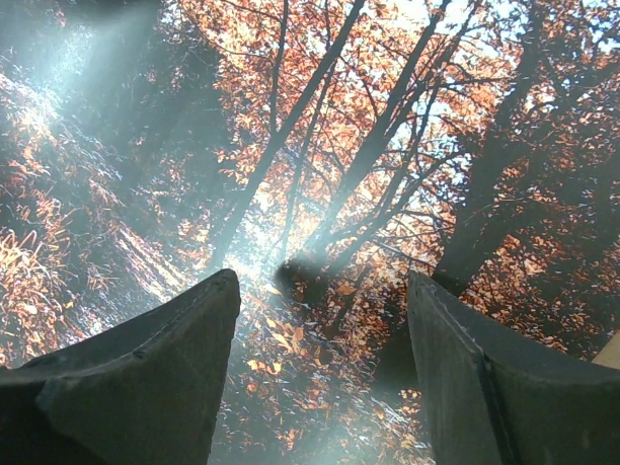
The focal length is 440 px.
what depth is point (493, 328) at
It's about 90 millimetres away.

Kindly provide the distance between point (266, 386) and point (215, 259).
Around 54 millimetres.

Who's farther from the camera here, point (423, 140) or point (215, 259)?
Point (215, 259) sits farther back.

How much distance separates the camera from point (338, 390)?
Looks like 160 millimetres.

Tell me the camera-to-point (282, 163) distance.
It's roughly 167 millimetres from the lens.

